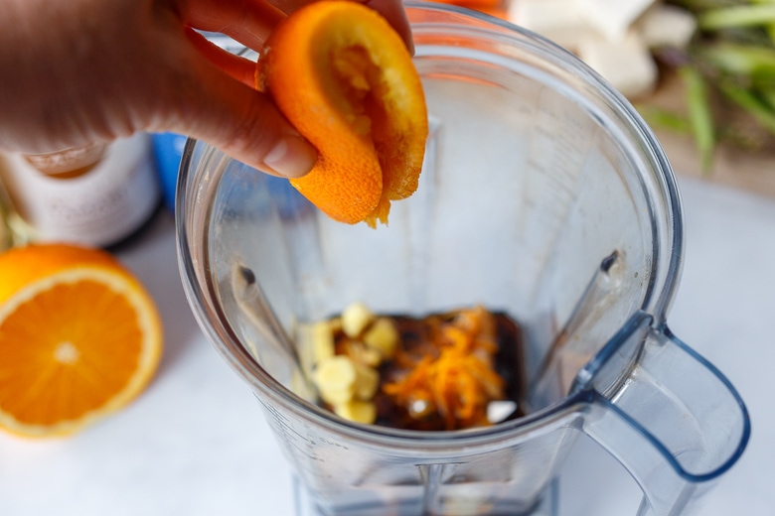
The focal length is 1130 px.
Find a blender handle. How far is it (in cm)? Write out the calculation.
Pixel: (662, 415)
Opposite edges: (618, 333), (705, 492)
Span in pixels = sqrt((705 - 618)**2 + (492 - 333)**2) = 181 px
True span ~ 5.5 cm
Depth = focal length * true span / span in pixels = 1130 * 5.5 / 181 = 34.3 cm
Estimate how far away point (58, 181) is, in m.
0.490
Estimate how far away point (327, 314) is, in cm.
51.6
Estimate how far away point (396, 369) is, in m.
0.492
